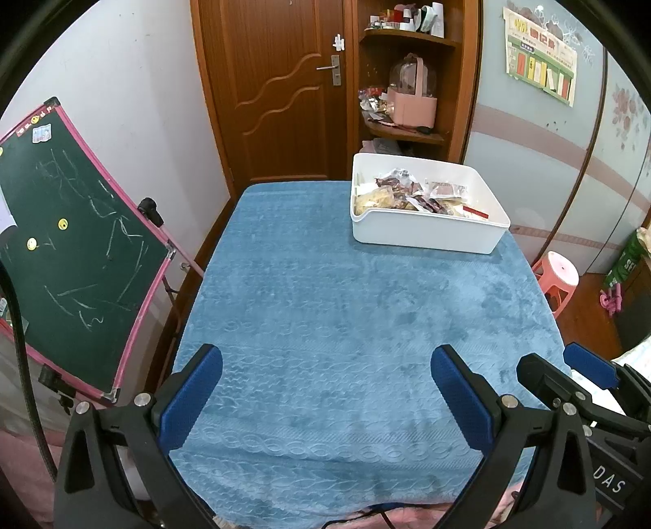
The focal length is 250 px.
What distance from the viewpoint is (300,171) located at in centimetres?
155.5

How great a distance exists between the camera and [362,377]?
30.5cm

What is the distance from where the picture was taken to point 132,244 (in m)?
0.543

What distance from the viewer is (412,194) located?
18.52 inches

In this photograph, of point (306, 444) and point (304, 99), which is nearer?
point (306, 444)

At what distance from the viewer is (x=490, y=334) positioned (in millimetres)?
324

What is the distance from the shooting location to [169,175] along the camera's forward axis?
0.986m

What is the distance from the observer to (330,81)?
3.530 feet

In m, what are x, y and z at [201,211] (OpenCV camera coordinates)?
(-0.729, -0.386, 1.335)

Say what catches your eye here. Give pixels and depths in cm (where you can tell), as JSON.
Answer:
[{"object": "pink basket", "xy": [410, 106], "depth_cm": 77.6}, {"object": "poster", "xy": [541, 56]}, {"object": "worktop", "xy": [325, 308], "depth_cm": 37.7}, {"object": "open corner shelf", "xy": [411, 136], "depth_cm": 80.1}, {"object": "pink-framed chalkboard", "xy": [78, 261]}, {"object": "brown wooden door", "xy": [281, 81], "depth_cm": 109.0}]

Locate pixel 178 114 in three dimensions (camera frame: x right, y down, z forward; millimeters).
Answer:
(-749, -835, 936)

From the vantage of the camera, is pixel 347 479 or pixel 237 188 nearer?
pixel 347 479

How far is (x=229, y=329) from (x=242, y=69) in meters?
1.462

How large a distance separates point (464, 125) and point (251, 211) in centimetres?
76.5

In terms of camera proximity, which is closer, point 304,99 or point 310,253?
point 310,253

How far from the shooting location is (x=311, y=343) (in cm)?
34.1

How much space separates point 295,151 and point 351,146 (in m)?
0.356

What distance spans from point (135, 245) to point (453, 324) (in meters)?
0.772
